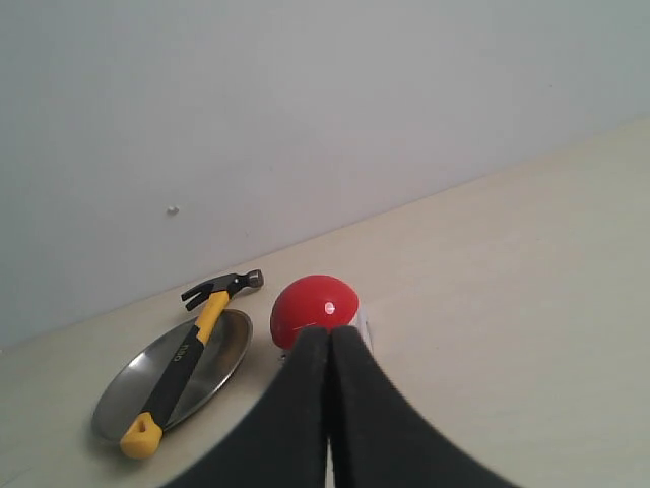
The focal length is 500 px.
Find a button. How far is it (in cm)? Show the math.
Position in the image: (313, 303)
Edge pixels: (270, 315), (360, 309)
Size in the image = √((360 − 270)² + (315 − 309)²) = 90 px
Actual size ≈ 8.7 cm
Distance = focal length × actual size / size in the image = 500 × 8.7 / 90 = 48.3 cm
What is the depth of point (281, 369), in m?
0.095
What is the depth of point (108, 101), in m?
0.717
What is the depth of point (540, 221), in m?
0.519
